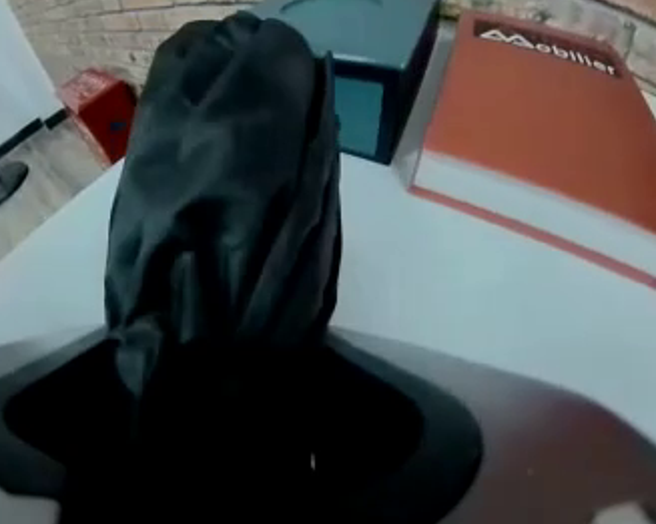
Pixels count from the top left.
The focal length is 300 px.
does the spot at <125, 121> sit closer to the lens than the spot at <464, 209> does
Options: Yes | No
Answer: No
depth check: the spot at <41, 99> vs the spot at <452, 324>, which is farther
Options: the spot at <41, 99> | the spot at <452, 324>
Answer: the spot at <41, 99>
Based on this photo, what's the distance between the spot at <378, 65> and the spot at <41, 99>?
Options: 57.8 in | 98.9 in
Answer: 98.9 in
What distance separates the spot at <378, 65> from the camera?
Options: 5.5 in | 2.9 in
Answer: 5.5 in
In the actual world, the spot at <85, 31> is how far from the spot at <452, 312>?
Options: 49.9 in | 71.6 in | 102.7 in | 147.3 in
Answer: 49.9 in
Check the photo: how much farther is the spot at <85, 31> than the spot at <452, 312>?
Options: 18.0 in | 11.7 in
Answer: 18.0 in
